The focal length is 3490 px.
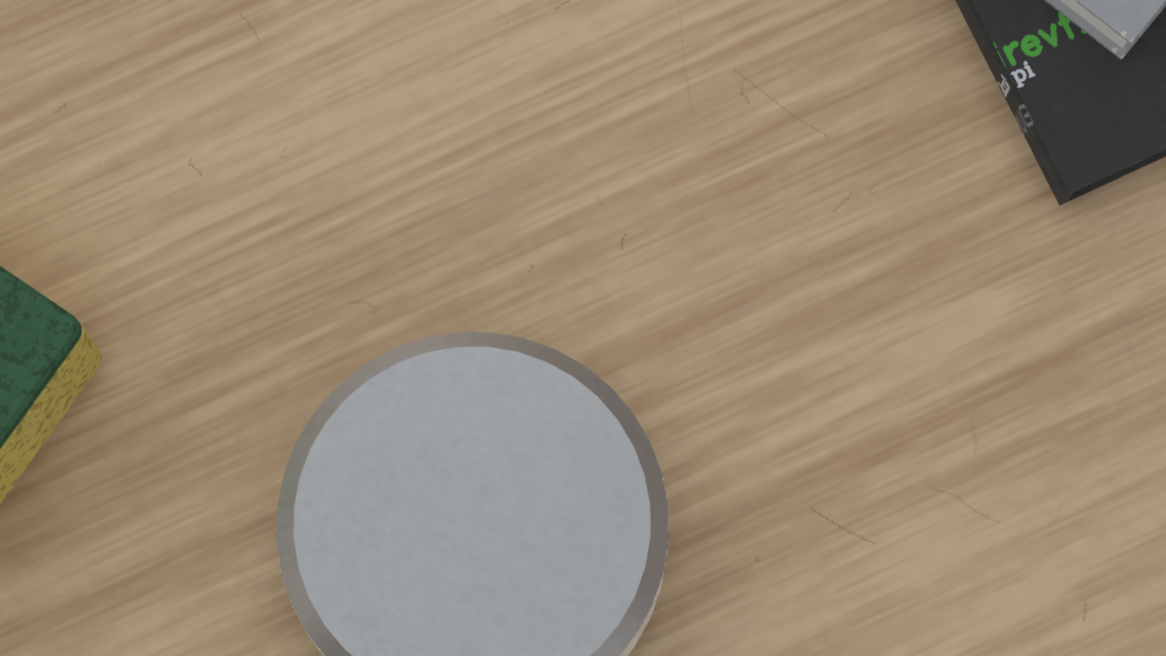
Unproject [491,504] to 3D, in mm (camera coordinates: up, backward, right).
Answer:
(-38, -751, -20)

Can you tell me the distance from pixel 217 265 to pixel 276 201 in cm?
2.0

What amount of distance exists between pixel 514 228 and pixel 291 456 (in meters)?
0.081

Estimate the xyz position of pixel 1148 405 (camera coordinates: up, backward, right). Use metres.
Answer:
(-0.017, -0.790, 0.128)

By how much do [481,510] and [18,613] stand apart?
0.367 feet

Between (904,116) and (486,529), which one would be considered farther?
(904,116)

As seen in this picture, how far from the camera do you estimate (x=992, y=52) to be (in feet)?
2.612

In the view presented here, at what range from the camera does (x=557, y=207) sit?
79.9cm

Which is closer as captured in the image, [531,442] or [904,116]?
[531,442]

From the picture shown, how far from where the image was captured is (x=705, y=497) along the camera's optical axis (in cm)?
78.6

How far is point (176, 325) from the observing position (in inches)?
31.26

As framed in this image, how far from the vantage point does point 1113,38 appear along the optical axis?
0.793m

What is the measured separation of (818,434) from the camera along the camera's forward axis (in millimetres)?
789

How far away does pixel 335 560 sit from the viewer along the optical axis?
74.8 centimetres

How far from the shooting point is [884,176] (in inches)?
31.52

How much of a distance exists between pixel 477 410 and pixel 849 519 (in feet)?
0.302
